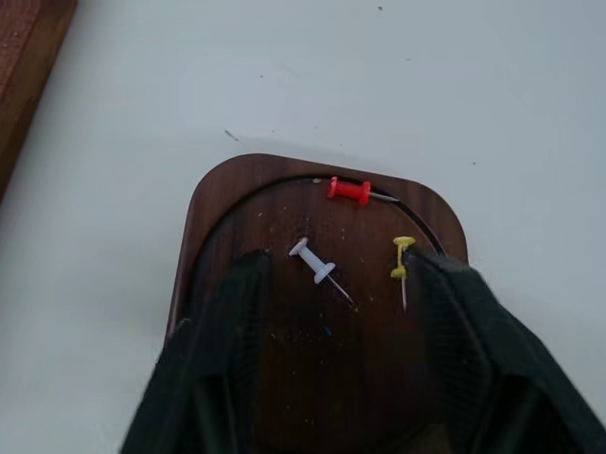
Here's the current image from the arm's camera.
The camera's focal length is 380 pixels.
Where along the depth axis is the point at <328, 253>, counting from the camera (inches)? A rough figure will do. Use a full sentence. The z-distance from the camera to the point at <328, 253> is 5 inches.
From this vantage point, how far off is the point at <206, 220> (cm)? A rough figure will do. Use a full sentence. Seen from the camera, the point at <206, 220> lies at a depth of 11 centimeters.
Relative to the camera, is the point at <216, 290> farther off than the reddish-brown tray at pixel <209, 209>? No
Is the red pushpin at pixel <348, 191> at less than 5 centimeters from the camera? No
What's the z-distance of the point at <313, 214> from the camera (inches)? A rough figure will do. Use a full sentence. From the viewpoint of this photo, the point at <313, 214> is 5 inches away.
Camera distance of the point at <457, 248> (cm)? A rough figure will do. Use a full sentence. In camera coordinates, the point at <457, 248> has a depth of 13 centimeters.
